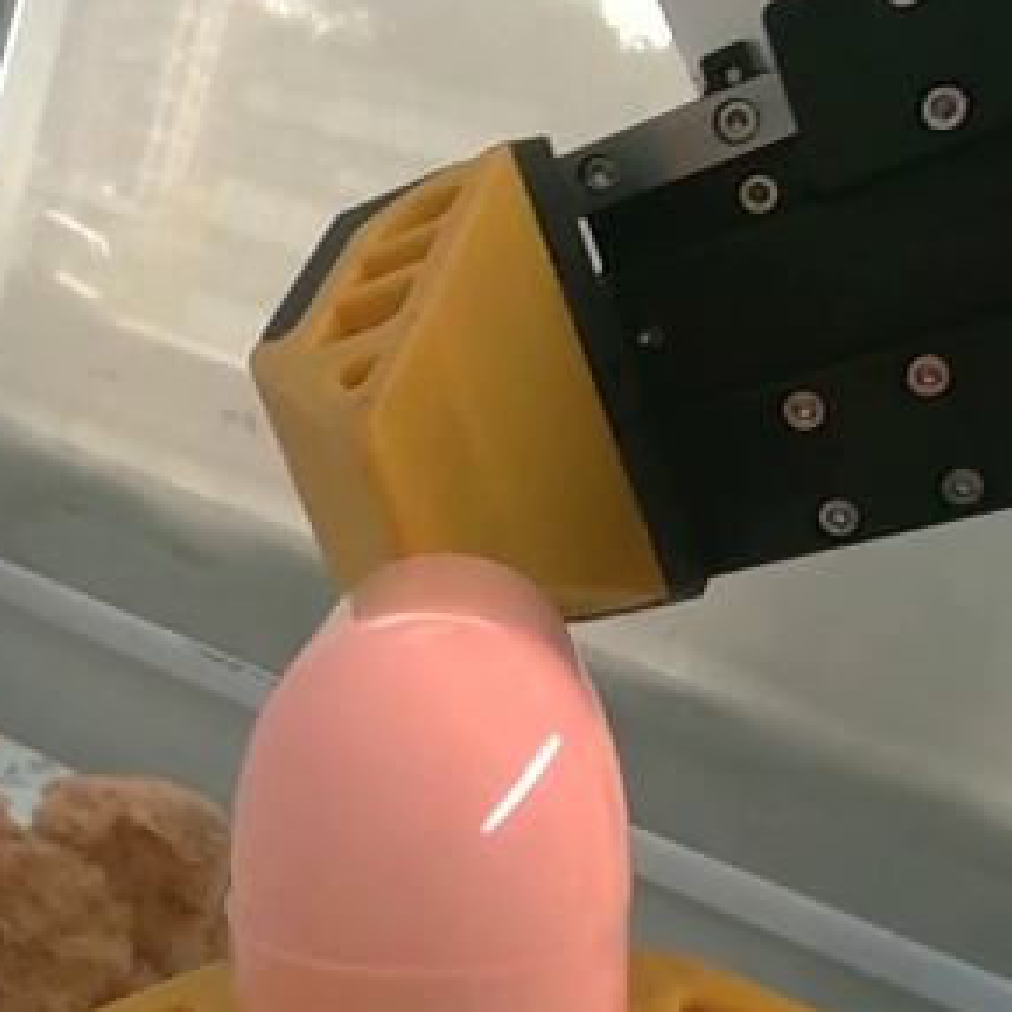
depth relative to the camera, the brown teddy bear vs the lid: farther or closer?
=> Farther.
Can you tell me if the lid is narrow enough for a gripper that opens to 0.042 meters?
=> Yes.
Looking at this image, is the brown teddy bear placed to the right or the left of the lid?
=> Left.
